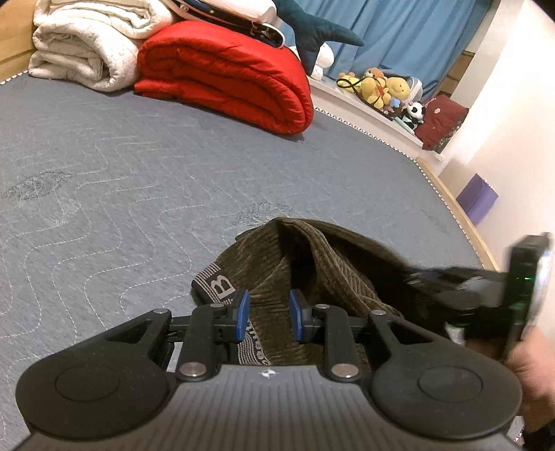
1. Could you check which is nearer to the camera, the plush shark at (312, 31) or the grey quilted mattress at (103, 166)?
Going with the grey quilted mattress.
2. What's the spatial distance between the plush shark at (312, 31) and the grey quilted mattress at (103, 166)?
Estimated: 78.1 cm.
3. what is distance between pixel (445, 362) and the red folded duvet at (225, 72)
Roughly 77.9 cm in a straight line.
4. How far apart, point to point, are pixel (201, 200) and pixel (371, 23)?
About 193.5 cm, straight-line.
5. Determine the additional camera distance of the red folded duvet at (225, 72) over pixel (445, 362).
57.4 cm farther.
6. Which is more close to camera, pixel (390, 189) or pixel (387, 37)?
Should be pixel (390, 189).
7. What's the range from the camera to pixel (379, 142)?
I'd say 132.5 cm.
